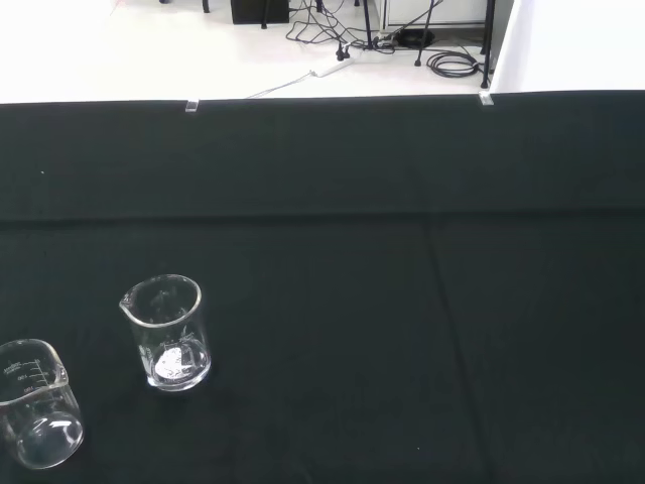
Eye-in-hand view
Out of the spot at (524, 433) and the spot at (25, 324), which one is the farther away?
the spot at (25, 324)
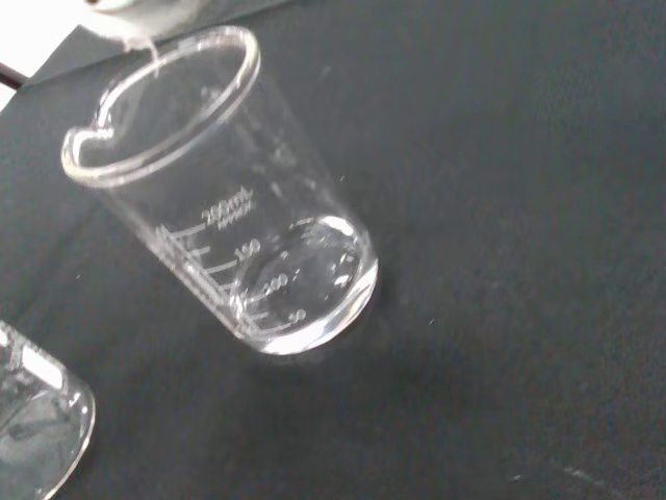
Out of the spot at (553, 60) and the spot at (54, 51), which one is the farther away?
the spot at (54, 51)
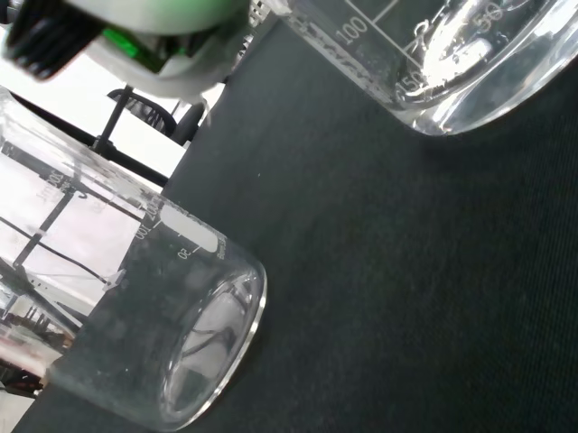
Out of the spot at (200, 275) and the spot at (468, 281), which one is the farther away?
the spot at (200, 275)
